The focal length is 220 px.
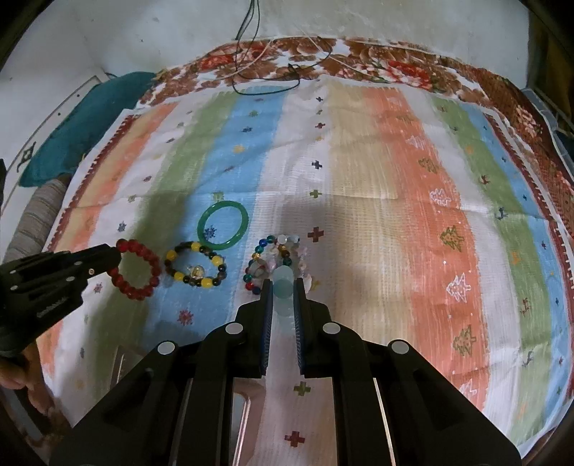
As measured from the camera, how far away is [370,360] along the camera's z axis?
65 mm

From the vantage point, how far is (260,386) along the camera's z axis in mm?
183

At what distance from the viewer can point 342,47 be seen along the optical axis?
519 millimetres

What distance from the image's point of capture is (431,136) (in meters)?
0.341

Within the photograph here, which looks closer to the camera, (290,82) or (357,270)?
(357,270)

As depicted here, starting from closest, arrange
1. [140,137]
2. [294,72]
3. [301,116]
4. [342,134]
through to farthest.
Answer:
[342,134]
[301,116]
[140,137]
[294,72]

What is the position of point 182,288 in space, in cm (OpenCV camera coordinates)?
(-13.0, 6.7, 24.7)

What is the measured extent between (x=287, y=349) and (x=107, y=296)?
10.84 inches

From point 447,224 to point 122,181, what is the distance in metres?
0.604

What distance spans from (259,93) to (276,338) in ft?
1.744

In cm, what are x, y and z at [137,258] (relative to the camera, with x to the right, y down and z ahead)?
(-22.2, 3.6, 27.4)

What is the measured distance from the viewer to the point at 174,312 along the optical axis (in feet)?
0.755

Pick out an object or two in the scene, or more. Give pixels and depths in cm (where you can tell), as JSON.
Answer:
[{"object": "striped cloth", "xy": [377, 179], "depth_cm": 29.1}, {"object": "pale blue bracelet", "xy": [283, 286]}]

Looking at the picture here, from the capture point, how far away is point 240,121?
0.411 meters

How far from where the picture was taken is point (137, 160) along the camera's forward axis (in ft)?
1.335

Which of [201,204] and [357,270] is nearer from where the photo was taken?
[357,270]

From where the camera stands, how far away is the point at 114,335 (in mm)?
210

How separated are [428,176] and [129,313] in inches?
18.97
